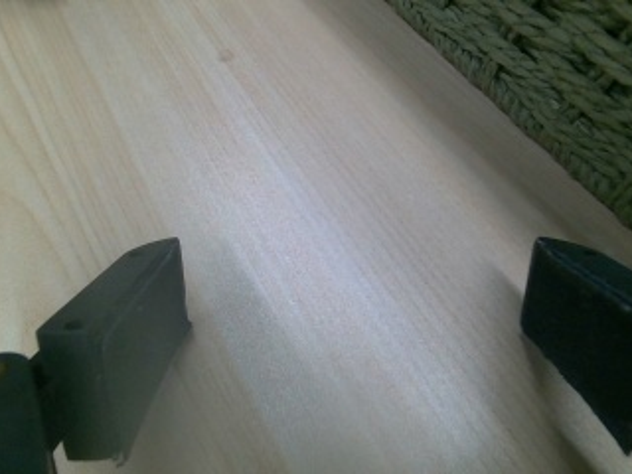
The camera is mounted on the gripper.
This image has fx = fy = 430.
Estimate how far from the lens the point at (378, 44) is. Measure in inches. 5.9 in
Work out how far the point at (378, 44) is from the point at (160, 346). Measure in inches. 4.9 in
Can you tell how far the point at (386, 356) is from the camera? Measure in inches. 3.9 in
